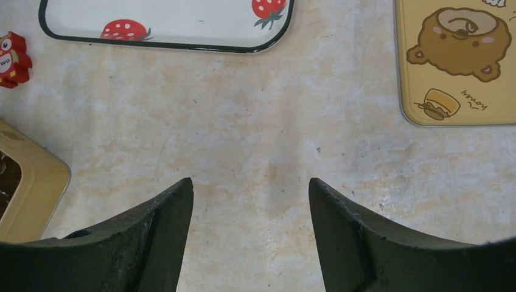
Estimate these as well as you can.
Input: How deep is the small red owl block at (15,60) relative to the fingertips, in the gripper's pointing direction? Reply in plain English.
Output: That'd be 24.7 centimeters.
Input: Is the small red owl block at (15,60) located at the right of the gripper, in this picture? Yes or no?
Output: No
